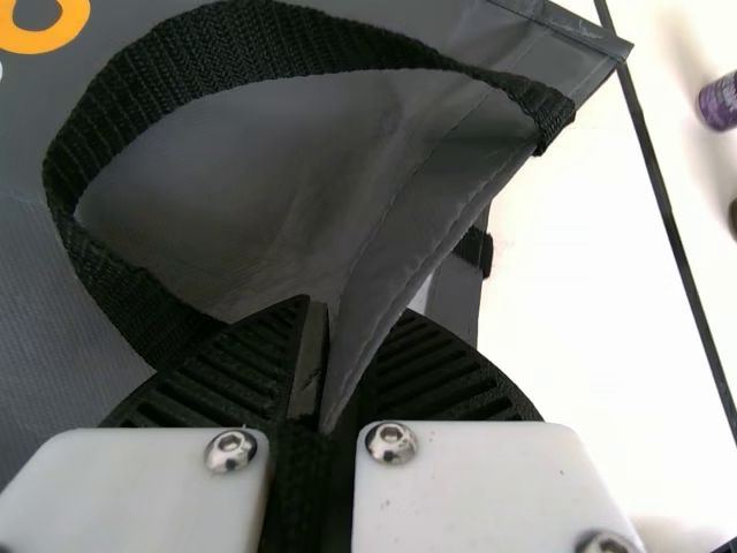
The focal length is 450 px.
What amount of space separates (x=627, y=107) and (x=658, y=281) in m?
0.180

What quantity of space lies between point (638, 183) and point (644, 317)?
0.133m

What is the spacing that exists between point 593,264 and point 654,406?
0.442ft

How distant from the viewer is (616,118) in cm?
44.7

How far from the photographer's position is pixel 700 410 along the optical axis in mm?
405

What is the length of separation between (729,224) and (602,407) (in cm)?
26.2

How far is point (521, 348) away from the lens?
1.189 feet

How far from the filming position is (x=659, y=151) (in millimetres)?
457

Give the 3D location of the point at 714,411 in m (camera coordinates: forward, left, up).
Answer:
(0.409, -0.318, -0.131)

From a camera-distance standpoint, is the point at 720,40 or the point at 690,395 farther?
the point at 720,40

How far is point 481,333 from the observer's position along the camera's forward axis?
0.353 metres

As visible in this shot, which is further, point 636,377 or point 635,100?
point 635,100

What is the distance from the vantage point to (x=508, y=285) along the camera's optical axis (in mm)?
369

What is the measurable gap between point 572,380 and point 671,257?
0.175m

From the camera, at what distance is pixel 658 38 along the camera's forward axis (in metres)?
0.491

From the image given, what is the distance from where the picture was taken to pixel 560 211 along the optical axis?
40.0cm

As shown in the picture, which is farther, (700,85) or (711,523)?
(700,85)

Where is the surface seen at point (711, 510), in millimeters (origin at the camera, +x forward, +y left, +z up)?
(386, -297, -209)

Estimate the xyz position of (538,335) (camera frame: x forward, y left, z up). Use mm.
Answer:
(369, -140, -55)

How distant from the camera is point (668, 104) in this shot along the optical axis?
0.476 m

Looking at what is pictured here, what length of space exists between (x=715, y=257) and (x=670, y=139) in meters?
0.129
